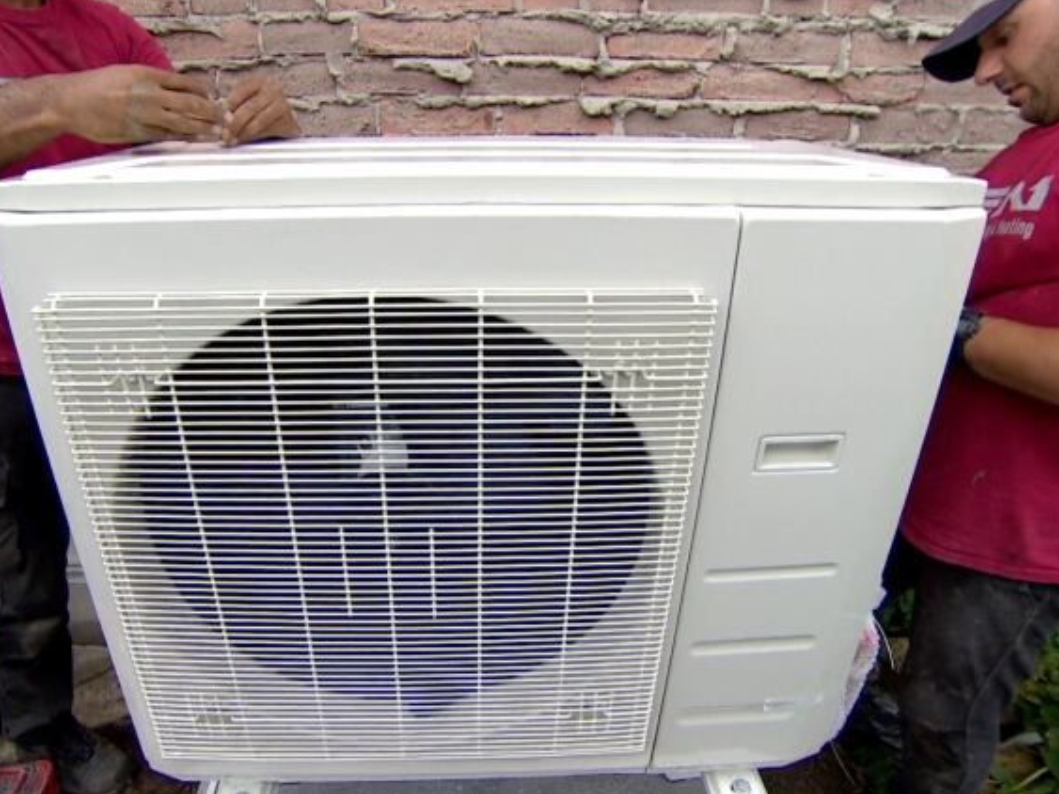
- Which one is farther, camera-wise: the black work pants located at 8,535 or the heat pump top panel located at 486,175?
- The black work pants.
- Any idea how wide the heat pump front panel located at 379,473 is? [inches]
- ~29.0 inches.
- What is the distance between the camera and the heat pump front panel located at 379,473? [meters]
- ~0.935 meters.
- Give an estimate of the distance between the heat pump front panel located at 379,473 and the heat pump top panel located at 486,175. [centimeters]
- ~34.1 centimeters.
